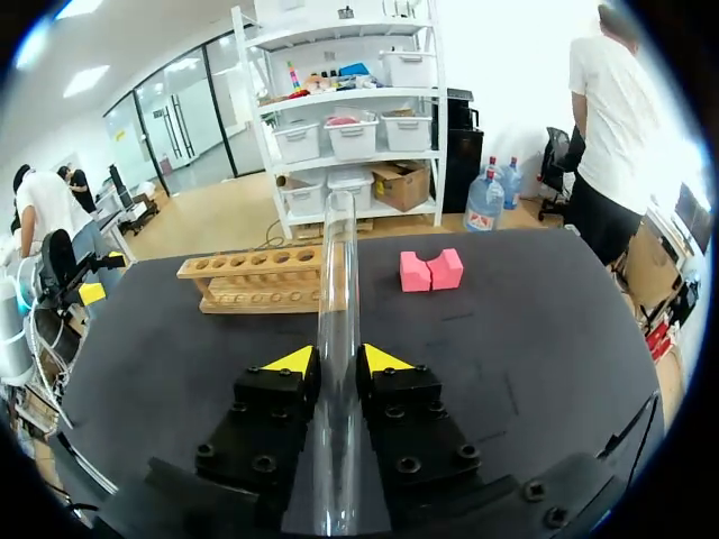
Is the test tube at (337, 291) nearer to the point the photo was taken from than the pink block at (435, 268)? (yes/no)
Yes.
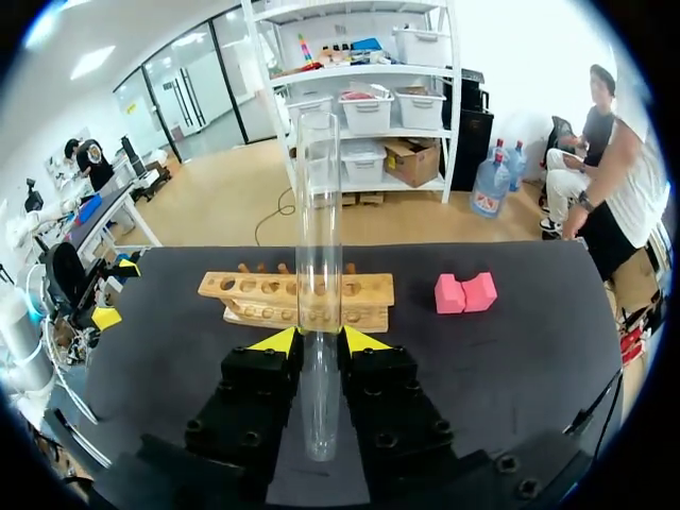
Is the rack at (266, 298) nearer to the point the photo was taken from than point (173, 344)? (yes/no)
Yes.
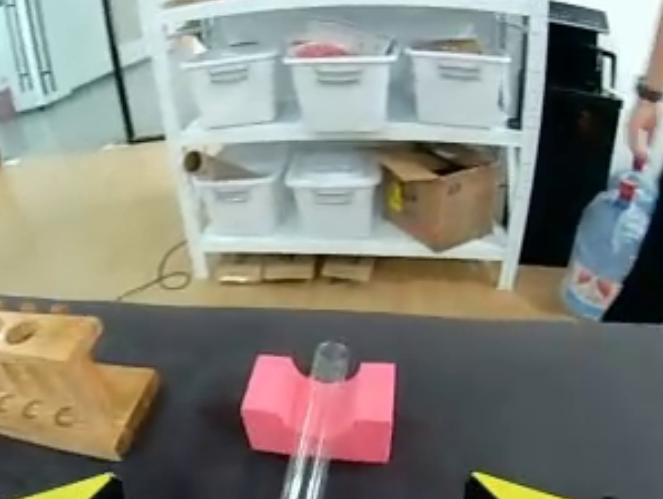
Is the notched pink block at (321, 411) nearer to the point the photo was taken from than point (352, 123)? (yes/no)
Yes.
